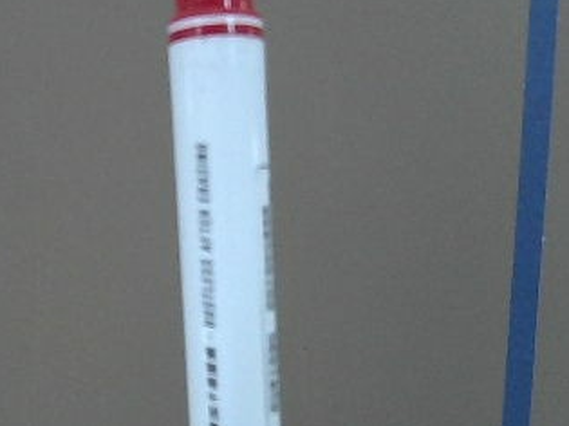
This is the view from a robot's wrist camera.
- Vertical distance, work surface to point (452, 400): 0 cm
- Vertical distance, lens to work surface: 31 cm
